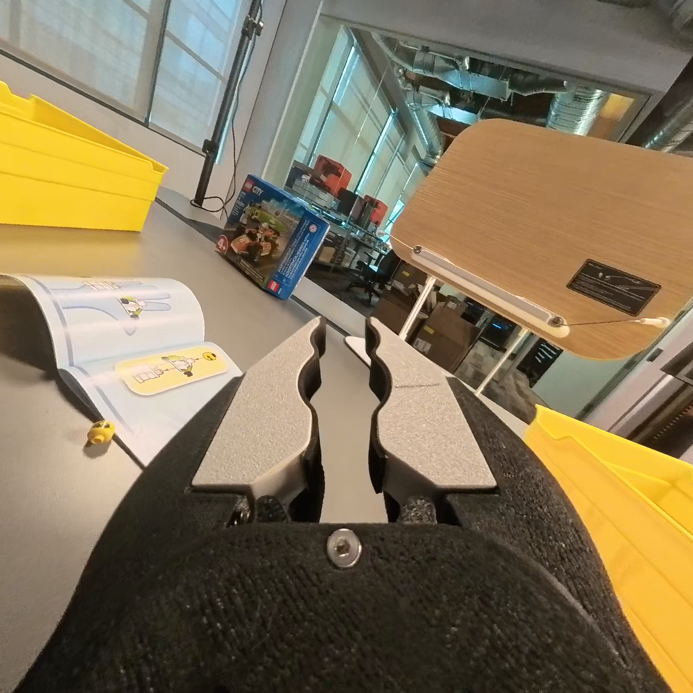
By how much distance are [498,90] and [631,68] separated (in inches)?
54.40

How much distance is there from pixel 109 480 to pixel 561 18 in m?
3.421

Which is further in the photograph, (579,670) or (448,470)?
(448,470)

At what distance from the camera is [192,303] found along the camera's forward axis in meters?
0.255

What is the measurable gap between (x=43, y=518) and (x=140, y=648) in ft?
0.412

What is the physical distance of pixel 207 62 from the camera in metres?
2.660

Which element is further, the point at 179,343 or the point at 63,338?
the point at 179,343

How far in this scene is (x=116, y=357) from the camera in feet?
0.648

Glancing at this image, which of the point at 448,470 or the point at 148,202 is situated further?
the point at 148,202

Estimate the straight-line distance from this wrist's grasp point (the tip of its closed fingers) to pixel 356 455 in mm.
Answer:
133

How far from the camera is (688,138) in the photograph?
7.728 ft

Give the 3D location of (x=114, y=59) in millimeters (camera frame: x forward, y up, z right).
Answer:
(2185, 2161, -1746)

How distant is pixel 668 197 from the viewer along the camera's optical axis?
30.9cm

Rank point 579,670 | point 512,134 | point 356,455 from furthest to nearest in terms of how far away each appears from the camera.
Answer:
1. point 512,134
2. point 356,455
3. point 579,670

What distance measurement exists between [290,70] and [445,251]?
3.640 metres

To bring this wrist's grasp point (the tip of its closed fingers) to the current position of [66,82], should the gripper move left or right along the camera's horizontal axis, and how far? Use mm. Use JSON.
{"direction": "left", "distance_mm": 1972}

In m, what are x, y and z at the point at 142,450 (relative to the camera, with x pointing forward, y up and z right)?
(0.158, -0.057, -0.111)

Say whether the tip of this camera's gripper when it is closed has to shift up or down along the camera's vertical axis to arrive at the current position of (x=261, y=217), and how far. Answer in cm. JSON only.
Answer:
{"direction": "up", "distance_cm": 19.8}

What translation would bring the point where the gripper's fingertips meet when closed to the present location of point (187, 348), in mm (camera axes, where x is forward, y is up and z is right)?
(84, -15, -130)

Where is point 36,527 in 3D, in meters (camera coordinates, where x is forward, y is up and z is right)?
(0.115, -0.071, -0.122)

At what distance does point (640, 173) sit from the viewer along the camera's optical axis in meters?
0.324

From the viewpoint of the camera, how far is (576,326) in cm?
31.8

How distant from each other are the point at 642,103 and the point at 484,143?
2.701 metres

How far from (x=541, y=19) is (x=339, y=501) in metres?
3.385

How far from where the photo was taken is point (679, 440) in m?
2.039

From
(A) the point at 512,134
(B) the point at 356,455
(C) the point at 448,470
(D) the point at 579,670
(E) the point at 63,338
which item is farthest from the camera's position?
(A) the point at 512,134

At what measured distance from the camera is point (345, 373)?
356mm
